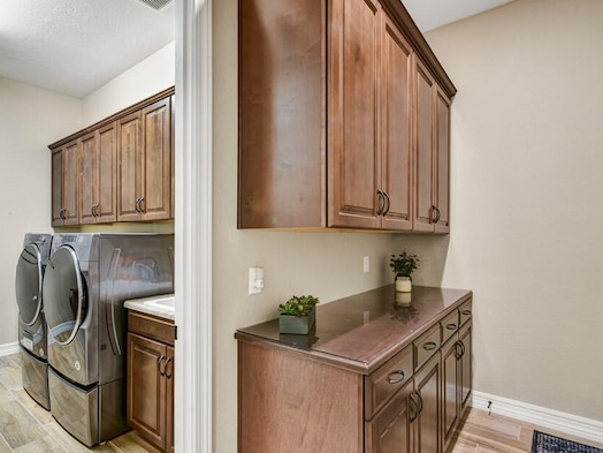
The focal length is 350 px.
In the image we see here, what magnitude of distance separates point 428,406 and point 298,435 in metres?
0.70

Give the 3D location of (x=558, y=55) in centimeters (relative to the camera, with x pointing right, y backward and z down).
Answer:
(169, -233, -111)

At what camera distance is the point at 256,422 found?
4.61 feet

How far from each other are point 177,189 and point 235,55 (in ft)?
2.16

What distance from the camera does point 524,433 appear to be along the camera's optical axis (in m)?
2.18

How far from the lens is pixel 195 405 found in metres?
1.31

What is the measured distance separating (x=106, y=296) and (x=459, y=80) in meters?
2.90

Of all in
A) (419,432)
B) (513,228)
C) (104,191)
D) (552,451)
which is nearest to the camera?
(419,432)

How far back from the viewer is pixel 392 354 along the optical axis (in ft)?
4.10

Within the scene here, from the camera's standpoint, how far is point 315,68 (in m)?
1.30

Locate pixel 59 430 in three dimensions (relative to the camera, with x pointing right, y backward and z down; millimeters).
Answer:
(-1609, -2237, 1355)

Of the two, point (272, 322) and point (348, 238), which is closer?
point (272, 322)

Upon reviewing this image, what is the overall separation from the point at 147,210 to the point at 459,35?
2.71 metres

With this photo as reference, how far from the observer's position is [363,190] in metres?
1.48

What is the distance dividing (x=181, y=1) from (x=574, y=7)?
2453 millimetres

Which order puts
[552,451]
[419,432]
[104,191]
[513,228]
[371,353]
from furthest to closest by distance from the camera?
1. [104,191]
2. [513,228]
3. [552,451]
4. [419,432]
5. [371,353]

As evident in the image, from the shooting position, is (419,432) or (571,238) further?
(571,238)

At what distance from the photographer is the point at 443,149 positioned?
254cm

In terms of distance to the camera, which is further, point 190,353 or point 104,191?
point 104,191

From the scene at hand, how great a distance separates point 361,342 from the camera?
134cm

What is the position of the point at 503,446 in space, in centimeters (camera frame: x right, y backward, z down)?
(121, -203, 132)

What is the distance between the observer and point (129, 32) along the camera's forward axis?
2.91 meters

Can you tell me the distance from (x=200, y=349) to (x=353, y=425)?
624 mm
